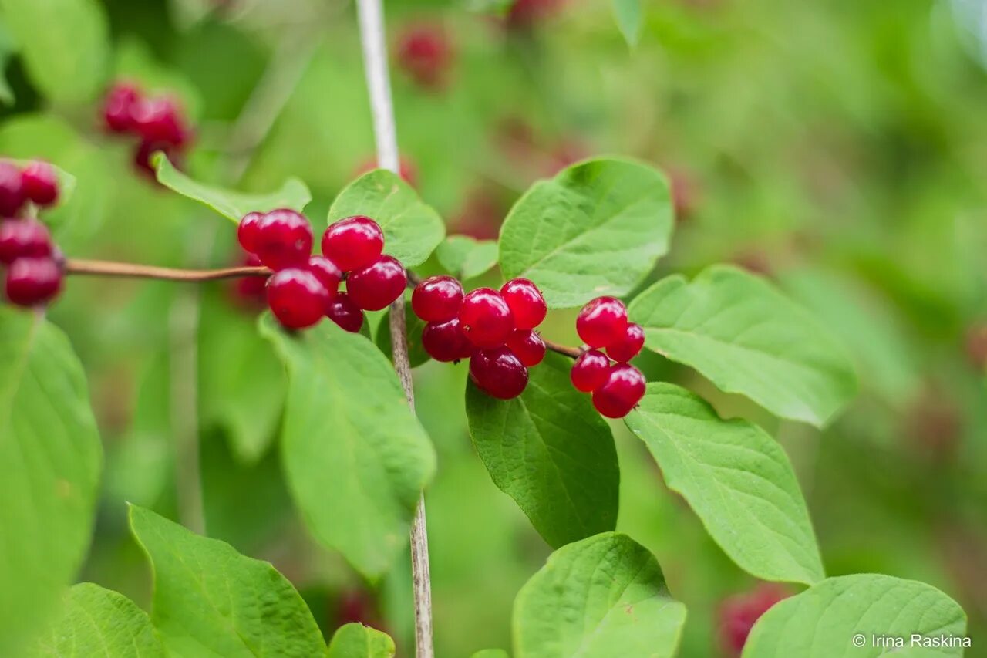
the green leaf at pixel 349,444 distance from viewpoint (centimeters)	14.9
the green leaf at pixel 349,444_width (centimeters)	1.7
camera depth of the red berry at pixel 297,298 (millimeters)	155
